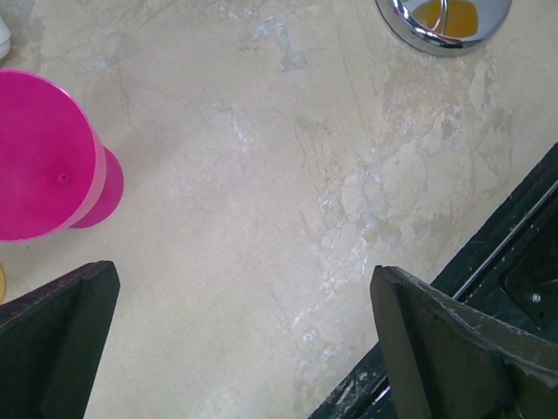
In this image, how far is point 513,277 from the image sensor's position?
453 millimetres

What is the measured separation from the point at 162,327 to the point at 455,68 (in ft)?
1.236

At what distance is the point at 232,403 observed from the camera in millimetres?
399

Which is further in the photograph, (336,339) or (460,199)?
(460,199)

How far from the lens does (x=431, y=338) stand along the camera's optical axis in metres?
0.098

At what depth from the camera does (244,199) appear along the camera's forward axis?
404mm

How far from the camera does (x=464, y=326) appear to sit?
3.57 inches

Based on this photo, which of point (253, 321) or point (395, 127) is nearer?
point (253, 321)

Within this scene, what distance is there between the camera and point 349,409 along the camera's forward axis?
42.2 centimetres

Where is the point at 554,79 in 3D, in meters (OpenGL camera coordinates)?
(0.294, 0.139, -0.481)

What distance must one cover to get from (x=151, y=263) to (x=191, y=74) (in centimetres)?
16.9

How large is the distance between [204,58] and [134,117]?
82 millimetres

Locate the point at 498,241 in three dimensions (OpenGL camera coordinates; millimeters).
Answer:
(223, -32, -462)

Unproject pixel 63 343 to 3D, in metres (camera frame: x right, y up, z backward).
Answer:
(-0.052, -0.032, -0.108)

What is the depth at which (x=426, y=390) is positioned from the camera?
3.99 inches

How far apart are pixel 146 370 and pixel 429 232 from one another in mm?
292

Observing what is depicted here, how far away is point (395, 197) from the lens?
0.437m

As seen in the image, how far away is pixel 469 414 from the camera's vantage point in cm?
8.2

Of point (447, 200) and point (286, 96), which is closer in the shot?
point (286, 96)

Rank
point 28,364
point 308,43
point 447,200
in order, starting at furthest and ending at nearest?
point 447,200 > point 308,43 > point 28,364

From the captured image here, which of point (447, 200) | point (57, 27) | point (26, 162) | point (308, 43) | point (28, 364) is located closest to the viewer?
point (28, 364)

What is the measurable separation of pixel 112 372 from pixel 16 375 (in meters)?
0.319

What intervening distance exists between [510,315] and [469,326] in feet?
1.379
